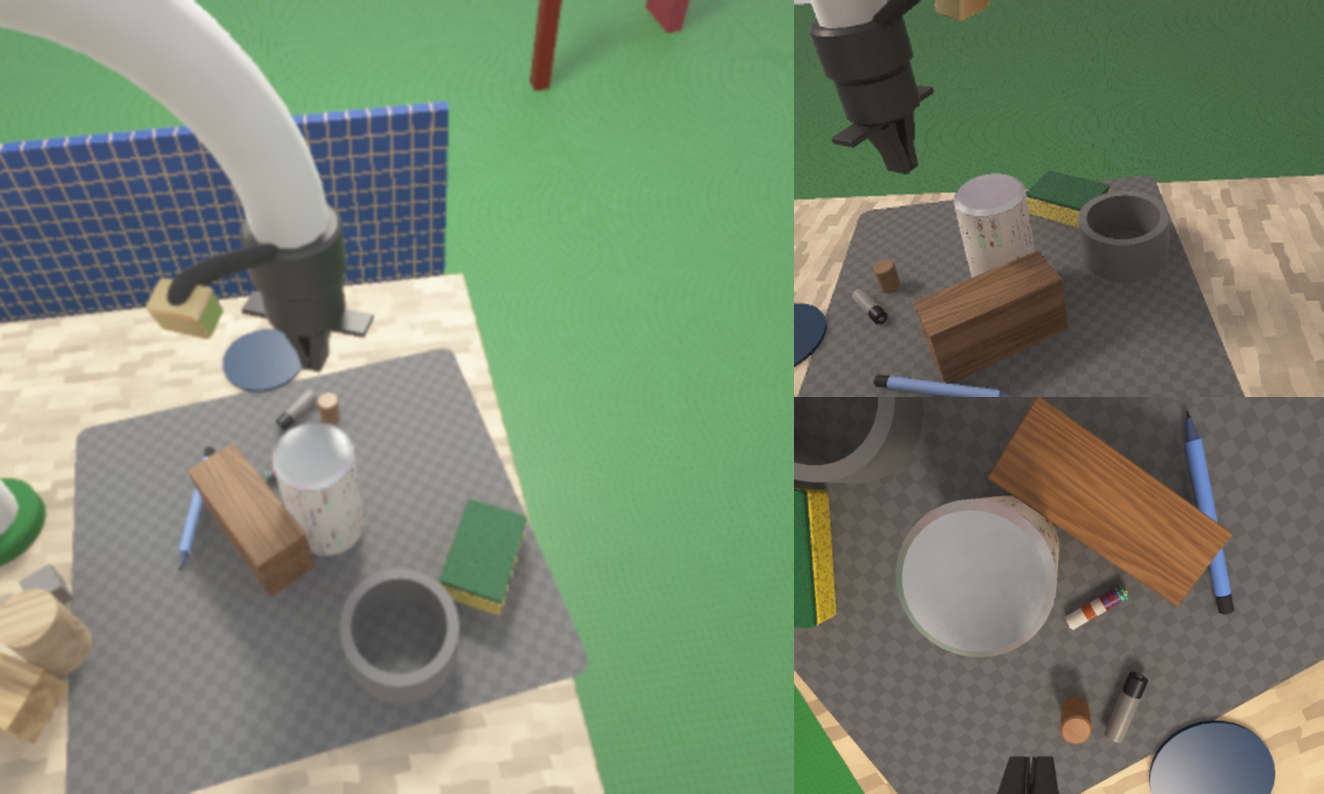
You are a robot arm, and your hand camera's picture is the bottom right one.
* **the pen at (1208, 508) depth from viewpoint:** 28 centimetres
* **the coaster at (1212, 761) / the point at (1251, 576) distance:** 14 centimetres
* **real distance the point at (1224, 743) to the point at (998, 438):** 27 centimetres
